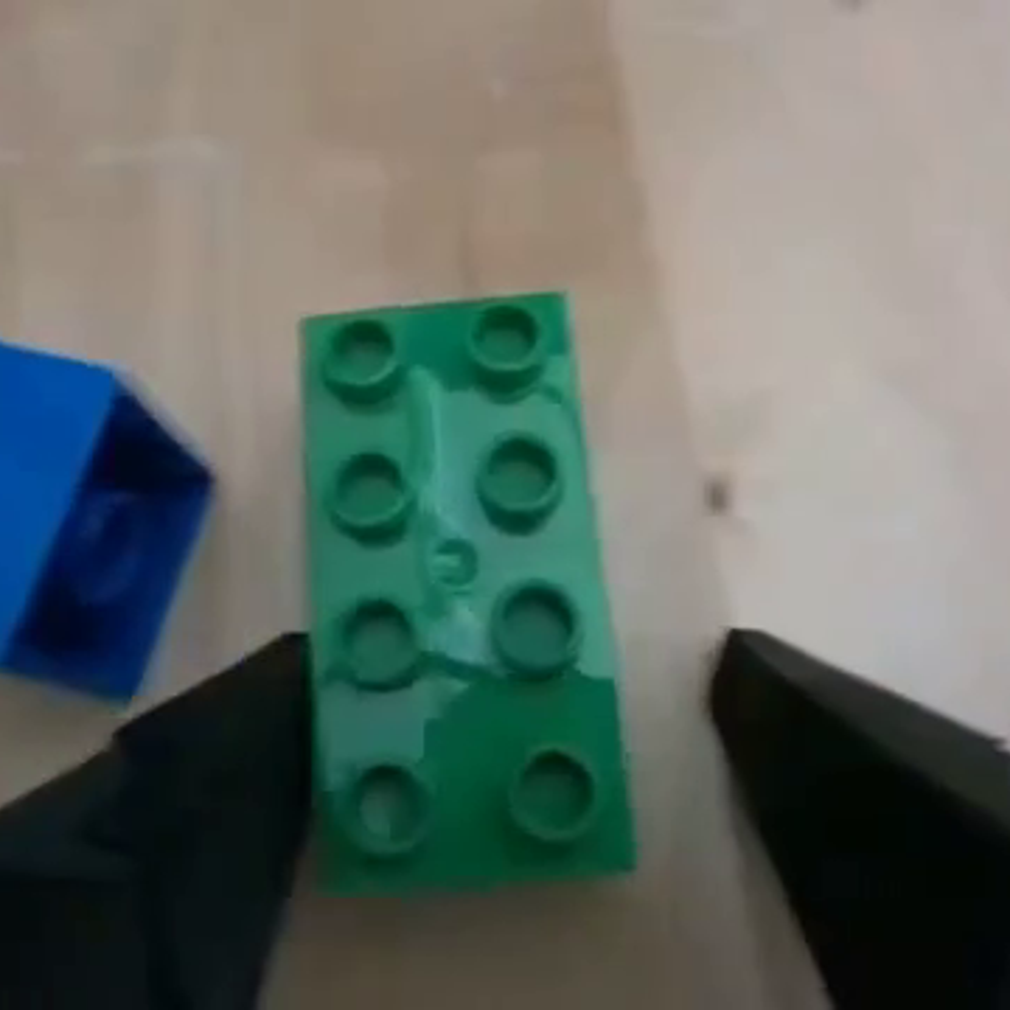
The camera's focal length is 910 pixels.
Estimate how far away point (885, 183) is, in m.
0.099
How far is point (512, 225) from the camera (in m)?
0.100
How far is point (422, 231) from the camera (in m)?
0.101
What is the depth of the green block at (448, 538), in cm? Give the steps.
Real size ≈ 4.8 cm
Endpoints: (427, 307), (481, 885)
Apparent size = √((481 − 427)² + (885 − 307)²) = 581 px
Distance = focal length × real size / apparent size = 910 × 4.8 / 581 = 7.5 cm
